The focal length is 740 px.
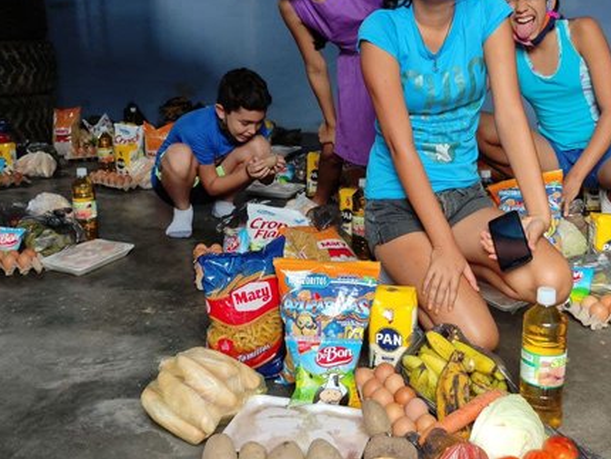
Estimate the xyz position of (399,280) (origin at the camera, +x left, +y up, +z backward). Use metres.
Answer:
(-0.29, -0.16, -2.27)

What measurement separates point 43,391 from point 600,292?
1.84 m

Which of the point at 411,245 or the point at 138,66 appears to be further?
the point at 138,66

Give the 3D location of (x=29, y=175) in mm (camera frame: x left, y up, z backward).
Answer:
(1746, 343, -4679)

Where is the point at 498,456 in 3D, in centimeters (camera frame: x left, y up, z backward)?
(-41, -48, -158)

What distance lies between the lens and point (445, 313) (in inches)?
81.3

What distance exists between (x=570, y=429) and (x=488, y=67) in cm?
106

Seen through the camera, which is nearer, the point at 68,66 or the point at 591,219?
the point at 591,219

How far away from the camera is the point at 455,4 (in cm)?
219

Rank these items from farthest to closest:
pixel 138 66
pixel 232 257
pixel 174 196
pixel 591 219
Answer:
1. pixel 138 66
2. pixel 174 196
3. pixel 591 219
4. pixel 232 257

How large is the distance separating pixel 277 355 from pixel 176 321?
1.74 feet

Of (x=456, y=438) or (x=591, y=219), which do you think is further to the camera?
(x=591, y=219)

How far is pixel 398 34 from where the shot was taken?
2162 mm

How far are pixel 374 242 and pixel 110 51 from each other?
176 inches

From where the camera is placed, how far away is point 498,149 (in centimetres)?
346

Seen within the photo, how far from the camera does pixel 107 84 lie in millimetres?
6213

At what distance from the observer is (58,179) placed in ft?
15.4

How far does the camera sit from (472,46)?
2166 mm

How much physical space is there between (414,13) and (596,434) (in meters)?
1.27

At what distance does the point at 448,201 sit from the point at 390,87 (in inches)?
17.2

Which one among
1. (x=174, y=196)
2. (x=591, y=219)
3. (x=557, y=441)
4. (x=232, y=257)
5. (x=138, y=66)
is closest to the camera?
(x=557, y=441)

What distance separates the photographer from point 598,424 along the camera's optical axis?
1.87 meters

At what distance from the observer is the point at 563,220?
2759 millimetres
